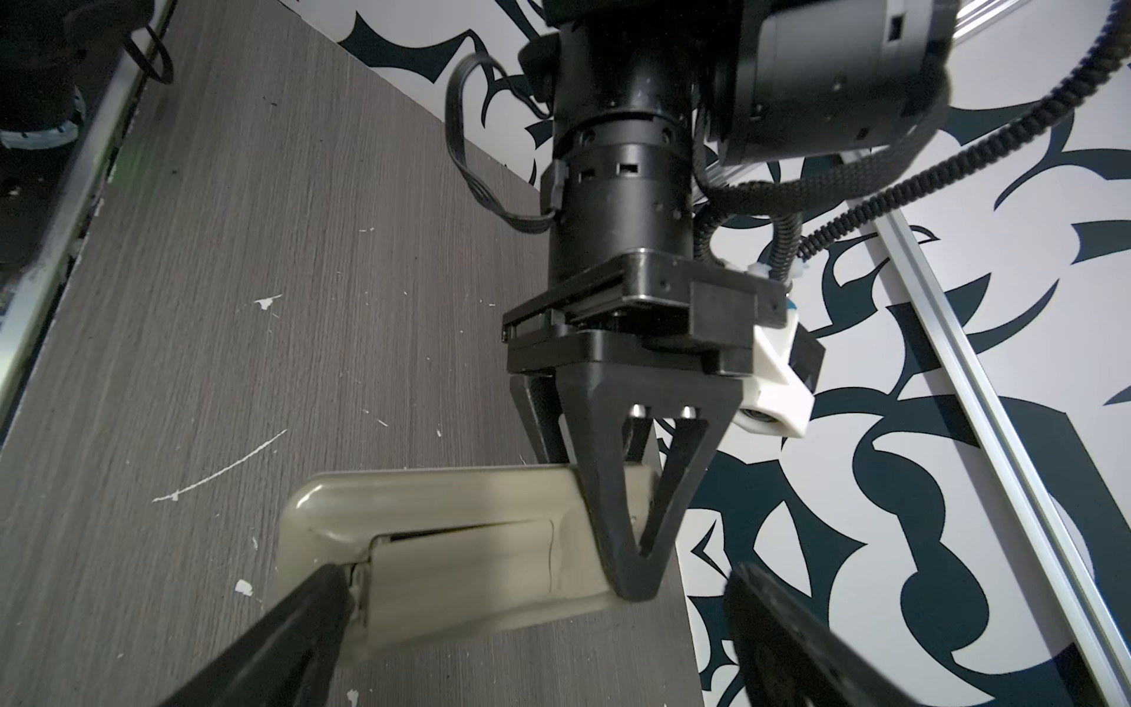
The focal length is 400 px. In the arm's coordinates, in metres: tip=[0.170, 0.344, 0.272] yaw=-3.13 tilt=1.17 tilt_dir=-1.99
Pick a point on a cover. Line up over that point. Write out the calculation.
Cover: at (466, 563)
Going straight down, the gripper lands at: (453, 588)
Error right in the picture ≈ 0.002 m
Error up in the picture ≈ 0.006 m
Picture right, in the arm's axes = (cos(yaw), sin(yaw)) = (cos(-3.13), sin(-3.13)) = (-1.000, -0.012)
Picture up, in the arm's axes = (-sin(yaw), cos(yaw)) = (0.012, -1.000)
Move = error right × picture right + error up × picture up = 0.002 × (-1.000, -0.012) + 0.006 × (0.012, -1.000) = (-0.002, -0.006) m
New position = tip + move = (0.170, 0.344) + (-0.002, -0.006) = (0.168, 0.338) m
Length of the move = √((-0.002)² + (-0.006)²) = 0.006 m
Already lined up (within 0.02 m)? 0.006 < 0.02, so yes
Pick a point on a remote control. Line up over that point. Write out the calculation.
Remote control: at (440, 498)
Going straight down, the gripper lands at: (453, 588)
Error right in the picture ≈ -0.009 m
Error up in the picture ≈ 0.021 m
Picture right, in the arm's axes = (cos(yaw), sin(yaw)) = (cos(-3.13), sin(-3.13)) = (-1.000, -0.012)
Picture up, in the arm's axes = (-sin(yaw), cos(yaw)) = (0.012, -1.000)
Move = error right × picture right + error up × picture up = -0.009 × (-1.000, -0.012) + 0.021 × (0.012, -1.000) = (0.009, -0.021) m
New position = tip + move = (0.170, 0.344) + (0.009, -0.021) = (0.179, 0.323) m
Length of the move = √(0.009² + (-0.021)²) = 0.023 m
Already lined up (within 0.02 m)? 0.023 ≥ 0.02, so no
